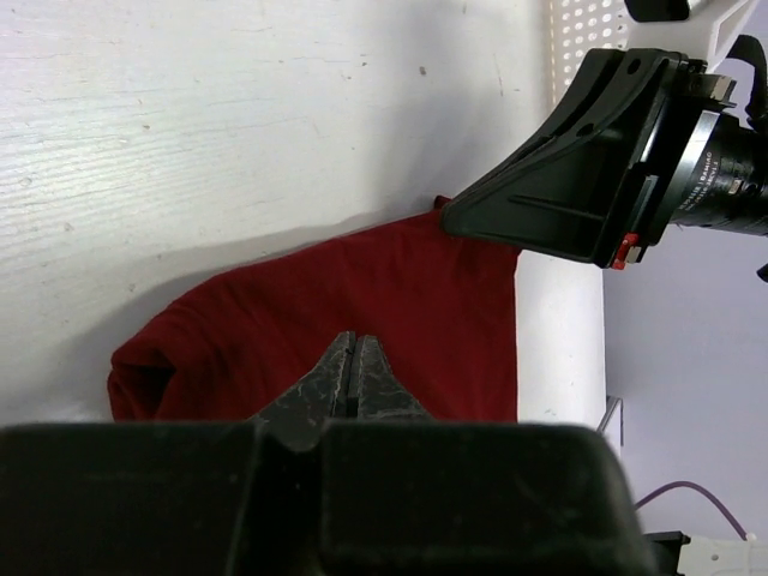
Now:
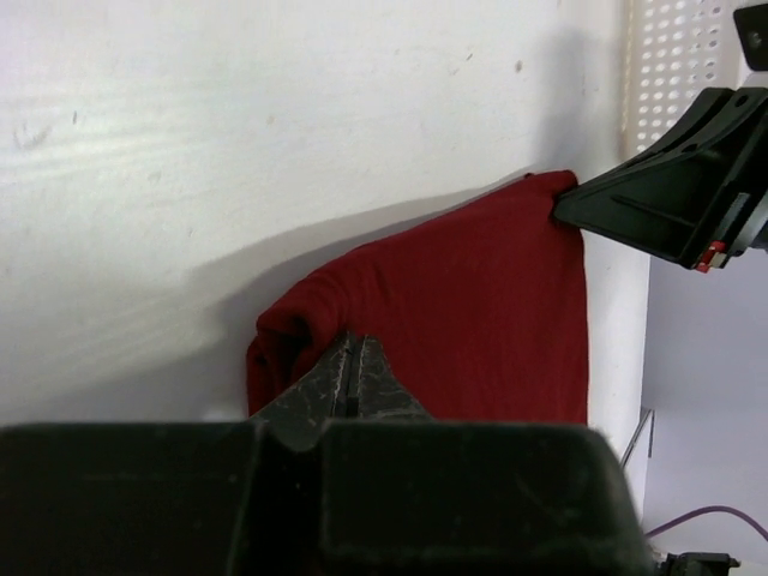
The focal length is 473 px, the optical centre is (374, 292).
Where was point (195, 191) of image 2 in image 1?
[66, 193]
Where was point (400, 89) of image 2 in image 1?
[287, 95]
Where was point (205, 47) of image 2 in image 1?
[68, 63]
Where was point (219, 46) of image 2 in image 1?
[82, 61]
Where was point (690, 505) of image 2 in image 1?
[662, 490]
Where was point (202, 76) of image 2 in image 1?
[66, 89]
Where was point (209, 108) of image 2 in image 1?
[76, 118]
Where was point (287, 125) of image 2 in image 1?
[163, 131]
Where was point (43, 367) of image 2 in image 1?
out of view
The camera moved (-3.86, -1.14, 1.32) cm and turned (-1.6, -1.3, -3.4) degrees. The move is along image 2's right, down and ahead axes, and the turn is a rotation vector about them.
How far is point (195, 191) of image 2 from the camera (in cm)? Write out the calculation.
Match in image 1: (66, 193)
Lens distortion: small
Without the rotation = (66, 193) rotated by (1.6, 1.3, 3.4) degrees = (86, 163)
Disparity in x = 86 - 195 = -109 px
Pixels from centre = 86 - 374 = -288 px
Depth = (focal length × move right - pixels from centre × move ahead) / disparity = (473 × (-3.86) - (-288) × 1.32) / (-109) = (-1825.78 - (-380.16)) / (-109) = -1445.62 / (-109) = 13.3 cm
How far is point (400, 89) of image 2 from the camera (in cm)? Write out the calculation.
Match in image 1: (287, 95)
Lens distortion: small
Without the rotation = (287, 95) rotated by (1.6, 1.3, 3.4) degrees = (309, 76)
Disparity in x = 309 - 400 = -91 px
Pixels from centre = 309 - 374 = -65 px
Depth = (focal length × move right - pixels from centre × move ahead) / disparity = (473 × (-3.86) - (-65) × 1.32) / (-91) = (-1825.78 - (-85.8)) / (-91) = -1739.98 / (-91) = 19.1 cm
